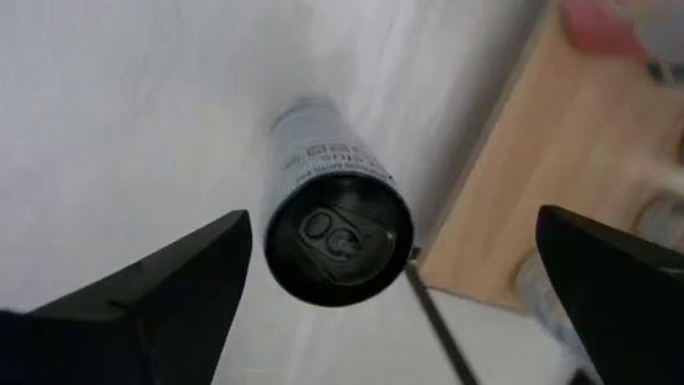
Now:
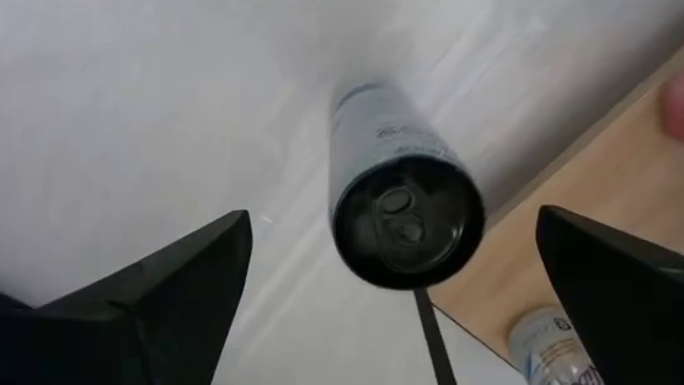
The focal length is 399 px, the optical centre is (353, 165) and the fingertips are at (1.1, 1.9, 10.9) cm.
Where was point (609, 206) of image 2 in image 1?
[554, 147]
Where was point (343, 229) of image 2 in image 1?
[276, 259]
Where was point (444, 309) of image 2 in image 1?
[444, 287]
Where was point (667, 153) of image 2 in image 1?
[588, 70]
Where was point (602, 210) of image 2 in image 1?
[548, 155]
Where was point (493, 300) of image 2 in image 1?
[487, 261]
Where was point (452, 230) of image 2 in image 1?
[387, 234]
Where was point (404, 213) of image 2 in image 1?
[330, 233]
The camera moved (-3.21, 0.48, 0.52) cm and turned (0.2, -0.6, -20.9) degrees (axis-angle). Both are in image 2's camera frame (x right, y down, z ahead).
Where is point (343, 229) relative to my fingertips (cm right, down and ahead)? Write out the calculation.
In image 1: (276, 259)
Lens distortion: small
Corrected for the turn = (276, 259) rotated by (-0.2, 0.6, 20.9) degrees = (252, 227)
Shift in x = 252 - 343 = -91 px
Pixels from centre = 252 - 353 = -101 px
Depth = (focal length * move right - pixels from centre * move ahead) / shift = (399 * (-3.21) - (-101) * 0.52) / (-91) = (-1280.79 - (-52.52)) / (-91) = -1228.27 / (-91) = 13.5 cm
Right of the camera = (x - centre x) * depth / focal length = (343 - 353) * 13.5 / 399 = -0.3 cm
Down from the camera = (y - centre y) * depth / focal length = (229 - 165) * 13.5 / 399 = 2.2 cm
Offset = (right, down, depth) - fingertips = (-0.3, 2.2, 13.5) - (1.1, 1.9, 10.9) = (-1.4, 0.3, 2.6) cm
Between the fingers? no
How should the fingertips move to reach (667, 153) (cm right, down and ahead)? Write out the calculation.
In image 1: (588, 70)
Lens distortion: small
Corrected for the turn = (588, 70) rotated by (-0.2, 0.6, 20.9) degrees = (612, 162)
Shift in x = 612 - 667 = -55 px
Pixels from centre = 612 - 353 = 259 px
Depth = (focal length * move right - pixels from centre * move ahead) / shift = (399 * (-3.21) - 259 * 0.52) / (-55) = (-1280.79 - 134.68) / (-55) = -1415.47 / (-55) = 25.7 cm
Right of the camera: about 20.5 cm
Down from the camera: about -0.8 cm
Offset = (right, down, depth) - fingertips = (20.5, -0.8, 25.7) - (1.1, 1.9, 10.9) = (19.4, -2.7, 14.8) cm
Between the fingers? no
